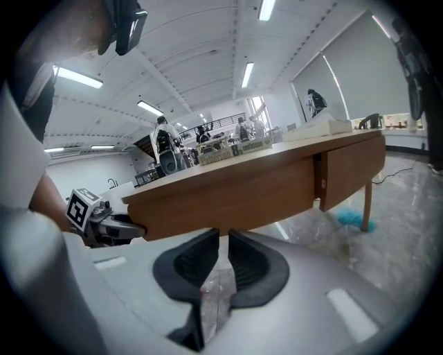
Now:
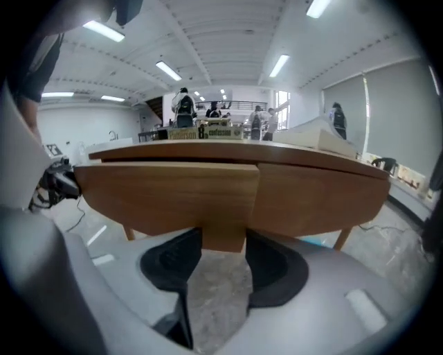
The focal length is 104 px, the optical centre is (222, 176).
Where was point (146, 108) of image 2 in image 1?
[136, 150]
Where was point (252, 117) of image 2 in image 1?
[238, 130]
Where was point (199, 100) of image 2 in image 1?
[183, 130]
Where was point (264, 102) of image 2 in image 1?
[242, 112]
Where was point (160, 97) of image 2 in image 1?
[148, 136]
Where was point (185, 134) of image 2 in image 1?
[218, 156]
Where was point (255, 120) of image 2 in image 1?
[241, 132]
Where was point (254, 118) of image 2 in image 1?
[240, 130]
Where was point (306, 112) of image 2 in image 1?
[284, 107]
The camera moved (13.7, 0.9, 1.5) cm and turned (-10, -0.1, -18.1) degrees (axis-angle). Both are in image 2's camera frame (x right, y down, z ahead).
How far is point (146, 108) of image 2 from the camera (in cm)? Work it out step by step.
Match in image 1: (136, 150)
Lens distortion: too large to triangulate
Estimated depth ~ 424.3 cm
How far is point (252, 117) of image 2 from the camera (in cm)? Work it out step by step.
Match in image 1: (238, 130)
Lens distortion: too large to triangulate
Estimated depth ~ 298.4 cm
